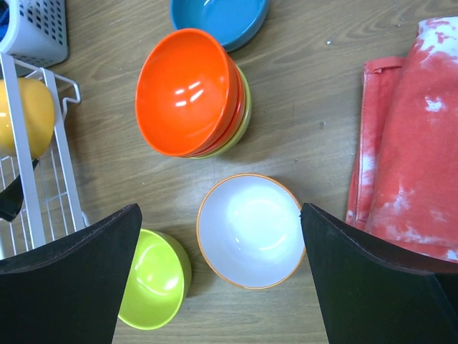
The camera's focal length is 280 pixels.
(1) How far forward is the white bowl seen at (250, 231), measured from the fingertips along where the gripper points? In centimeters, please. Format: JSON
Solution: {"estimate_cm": 7.4}
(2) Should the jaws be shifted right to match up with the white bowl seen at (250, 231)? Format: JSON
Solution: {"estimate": true}
